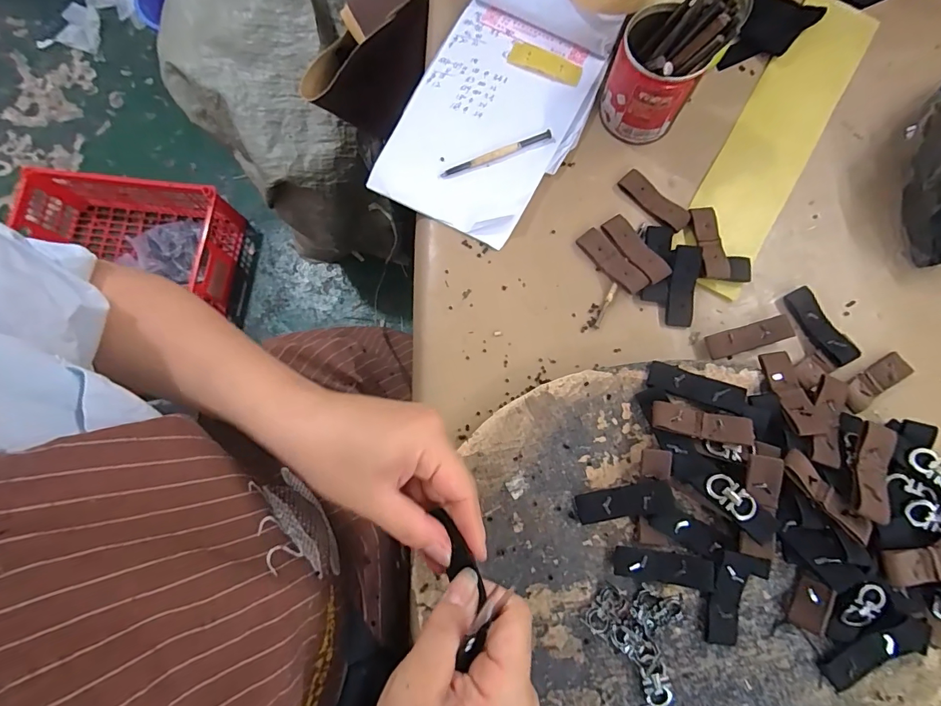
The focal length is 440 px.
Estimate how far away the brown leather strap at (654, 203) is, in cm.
35.2
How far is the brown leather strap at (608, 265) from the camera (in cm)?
34.7
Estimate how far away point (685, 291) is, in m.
0.34
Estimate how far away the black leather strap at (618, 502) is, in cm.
29.8
